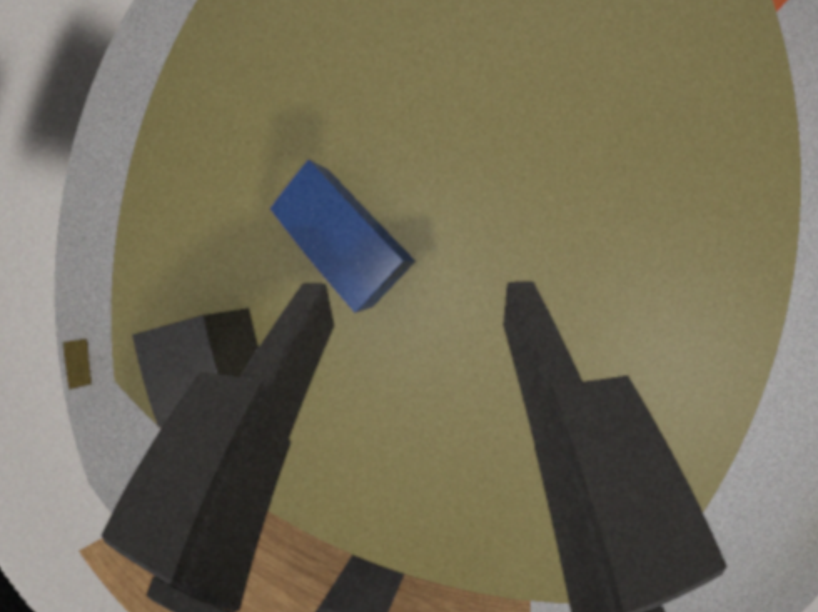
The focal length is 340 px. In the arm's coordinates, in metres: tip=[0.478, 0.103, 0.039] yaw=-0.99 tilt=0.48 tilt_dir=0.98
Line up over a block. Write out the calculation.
Block: at (341, 237)
Spot straight below the gripper: (456, 287)
Error right in the picture: about -0.072 m
Error up in the picture: about 0.034 m
Picture right, in the arm's axes = (cos(yaw), sin(yaw)) = (cos(-0.99), sin(-0.99)) = (0.549, -0.836)
Picture up, in the arm's axes = (-sin(yaw), cos(yaw)) = (0.836, 0.549)
Move = error right * picture right + error up * picture up = -0.072 * (0.549, -0.836) + 0.034 * (0.836, 0.549) = (-0.011, 0.079) m
New position = tip + move = (0.478, 0.103) + (-0.011, 0.079) = (0.467, 0.182) m
Distance to move = sqrt((-0.011)^2 + 0.079^2) = 0.080 m
Lined up before moving (within 0.02 m)? 0.080 >= 0.02, so no
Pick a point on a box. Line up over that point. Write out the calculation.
Box: at (192, 354)
Spot straight below the gripper: (456, 287)
Error right in the picture: about -0.208 m
Error up in the picture: about -0.056 m
Picture right, in the arm's axes = (cos(yaw), sin(yaw)) = (cos(-0.99), sin(-0.99)) = (0.549, -0.836)
Picture up, in the arm's axes = (-sin(yaw), cos(yaw)) = (0.836, 0.549)
Move = error right * picture right + error up * picture up = -0.208 * (0.549, -0.836) + (-0.056) * (0.836, 0.549) = (-0.161, 0.143) m
New position = tip + move = (0.478, 0.103) + (-0.161, 0.143) = (0.317, 0.246) m
Distance to move = sqrt((-0.161)^2 + 0.143^2) = 0.215 m
Lined up before moving (within 0.02 m)? 0.215 >= 0.02, so no
